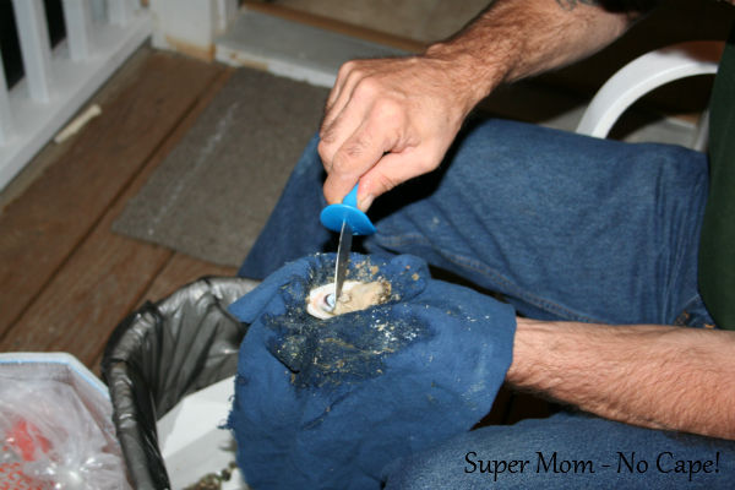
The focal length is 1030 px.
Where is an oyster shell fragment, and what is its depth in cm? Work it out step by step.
Pixel: (347, 299)
Endpoints: (306, 305), (390, 289)
Size in the image = sqrt((390 - 306)^2 + (305 - 289)^2) = 86 px
Actual size: about 7.8 cm
Distance from the camera = focal length * actual size / size in the image = 1030 * 7.8 / 86 = 93.4 cm
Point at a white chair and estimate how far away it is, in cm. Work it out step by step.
Pixel: (649, 81)
Endpoints: (577, 126), (723, 45)
Size in the image = sqrt((723 - 577)^2 + (126 - 45)^2) = 167 px
Actual size: about 18.9 cm
Distance from the camera = focal length * actual size / size in the image = 1030 * 18.9 / 167 = 116.6 cm
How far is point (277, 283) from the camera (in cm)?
94.2
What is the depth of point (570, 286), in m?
1.092
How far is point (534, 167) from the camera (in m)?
1.106
